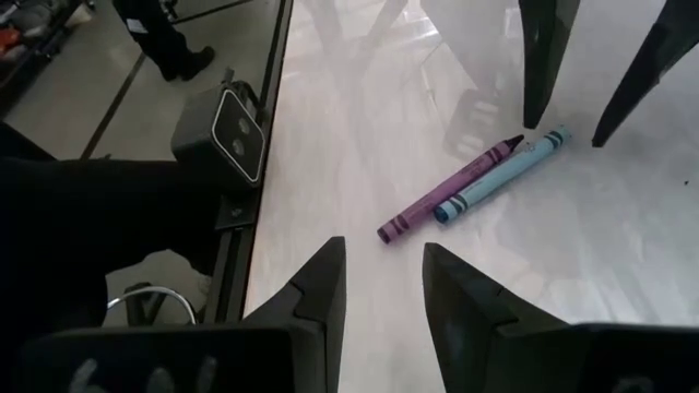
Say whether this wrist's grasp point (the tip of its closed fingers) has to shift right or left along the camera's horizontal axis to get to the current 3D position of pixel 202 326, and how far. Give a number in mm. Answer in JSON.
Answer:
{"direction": "left", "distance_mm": 26}

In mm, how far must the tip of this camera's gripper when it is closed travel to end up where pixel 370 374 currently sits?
64

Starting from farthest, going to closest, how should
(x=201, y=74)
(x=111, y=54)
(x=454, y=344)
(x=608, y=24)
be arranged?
(x=111, y=54) > (x=201, y=74) > (x=608, y=24) > (x=454, y=344)

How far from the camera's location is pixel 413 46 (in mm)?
276

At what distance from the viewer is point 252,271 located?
0.624 ft

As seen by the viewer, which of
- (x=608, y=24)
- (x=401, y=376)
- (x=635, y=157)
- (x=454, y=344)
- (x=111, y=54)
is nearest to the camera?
(x=454, y=344)

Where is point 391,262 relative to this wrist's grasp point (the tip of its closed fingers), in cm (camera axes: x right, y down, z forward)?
(0.9, 1.3, 6.2)

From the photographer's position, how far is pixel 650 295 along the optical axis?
0.441 feet

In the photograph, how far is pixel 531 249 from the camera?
0.516ft

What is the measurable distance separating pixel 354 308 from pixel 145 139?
193.8 cm

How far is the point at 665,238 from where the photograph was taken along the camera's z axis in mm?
145

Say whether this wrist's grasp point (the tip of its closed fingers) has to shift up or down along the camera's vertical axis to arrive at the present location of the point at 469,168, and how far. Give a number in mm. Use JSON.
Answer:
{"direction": "up", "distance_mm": 34}

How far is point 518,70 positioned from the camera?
0.23 m

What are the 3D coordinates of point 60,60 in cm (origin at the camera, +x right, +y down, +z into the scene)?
(-229.4, -108.8, 277.4)

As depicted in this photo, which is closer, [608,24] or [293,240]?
[293,240]

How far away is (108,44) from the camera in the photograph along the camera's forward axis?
2.70 metres

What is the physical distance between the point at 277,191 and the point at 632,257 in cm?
18.1

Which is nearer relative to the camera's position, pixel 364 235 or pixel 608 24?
pixel 364 235

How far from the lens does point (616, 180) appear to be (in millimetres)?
166

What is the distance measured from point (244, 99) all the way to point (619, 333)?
25.5cm

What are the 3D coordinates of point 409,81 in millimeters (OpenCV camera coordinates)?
(41, -83, 251)

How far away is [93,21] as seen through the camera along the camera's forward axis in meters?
3.13

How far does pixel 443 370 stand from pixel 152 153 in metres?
1.88

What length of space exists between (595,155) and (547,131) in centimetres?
2.7

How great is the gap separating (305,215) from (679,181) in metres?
0.18

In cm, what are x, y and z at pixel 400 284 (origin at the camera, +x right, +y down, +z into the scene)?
(2.3, 4.0, 16.4)
